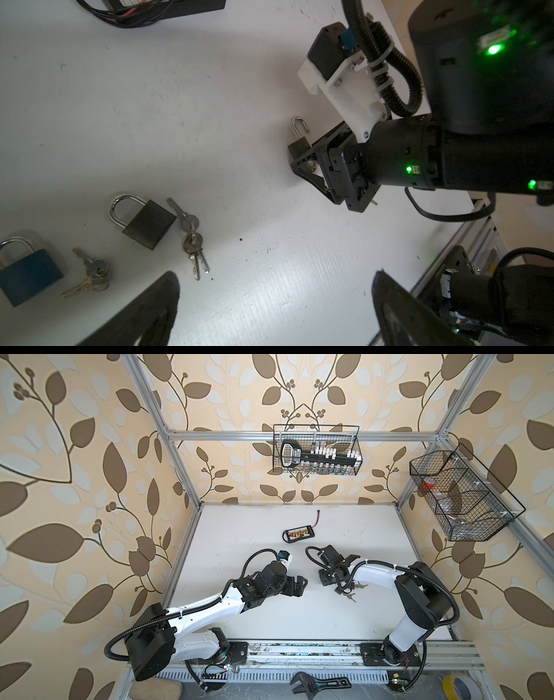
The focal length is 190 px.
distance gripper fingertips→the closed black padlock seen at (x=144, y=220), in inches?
5.4 in
